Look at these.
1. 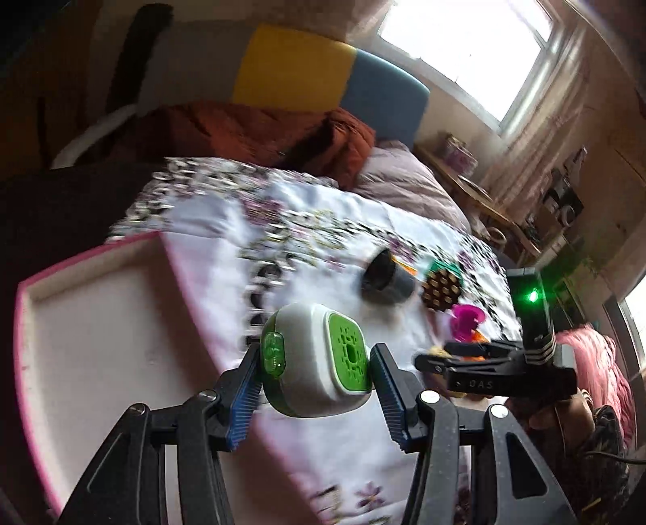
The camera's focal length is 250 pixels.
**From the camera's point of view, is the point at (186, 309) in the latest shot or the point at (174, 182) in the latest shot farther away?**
The point at (174, 182) in the latest shot.

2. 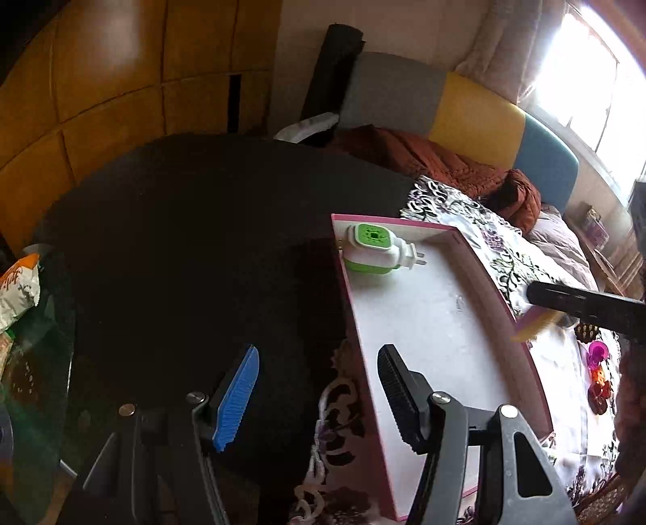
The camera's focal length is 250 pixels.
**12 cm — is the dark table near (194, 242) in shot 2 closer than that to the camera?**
No.

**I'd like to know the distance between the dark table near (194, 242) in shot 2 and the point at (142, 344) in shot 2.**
13.5 cm.

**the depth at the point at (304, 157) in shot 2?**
45.8 cm.

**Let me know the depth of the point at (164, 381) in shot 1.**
15.7 cm.

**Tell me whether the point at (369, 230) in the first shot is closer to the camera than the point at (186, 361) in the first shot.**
No.

